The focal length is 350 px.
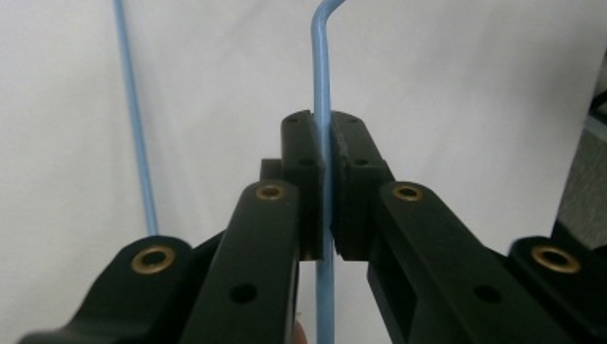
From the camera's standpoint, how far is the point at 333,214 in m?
0.09

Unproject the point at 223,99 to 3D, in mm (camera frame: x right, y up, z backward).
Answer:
(-45, 41, -195)

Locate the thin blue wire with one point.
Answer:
[322, 61]

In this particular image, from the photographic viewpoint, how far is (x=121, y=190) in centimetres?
16.6

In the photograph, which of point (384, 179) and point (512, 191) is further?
point (512, 191)

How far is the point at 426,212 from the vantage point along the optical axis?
0.07 m

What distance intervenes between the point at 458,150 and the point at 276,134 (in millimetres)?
112

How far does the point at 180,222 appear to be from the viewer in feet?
0.54

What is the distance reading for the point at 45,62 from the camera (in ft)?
0.60

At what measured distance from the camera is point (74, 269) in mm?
149

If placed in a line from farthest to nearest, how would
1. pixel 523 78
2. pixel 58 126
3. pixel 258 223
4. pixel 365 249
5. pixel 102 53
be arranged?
1. pixel 523 78
2. pixel 102 53
3. pixel 58 126
4. pixel 365 249
5. pixel 258 223

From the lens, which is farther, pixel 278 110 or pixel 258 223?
pixel 278 110

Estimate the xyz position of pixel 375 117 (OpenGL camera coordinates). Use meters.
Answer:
(0.043, 0.033, -0.210)

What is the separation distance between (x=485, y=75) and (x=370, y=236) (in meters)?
0.21

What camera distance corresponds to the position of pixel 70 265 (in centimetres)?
14.9

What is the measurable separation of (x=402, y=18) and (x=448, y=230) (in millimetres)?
223

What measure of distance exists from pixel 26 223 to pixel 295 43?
172mm

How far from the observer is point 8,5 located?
7.50 inches
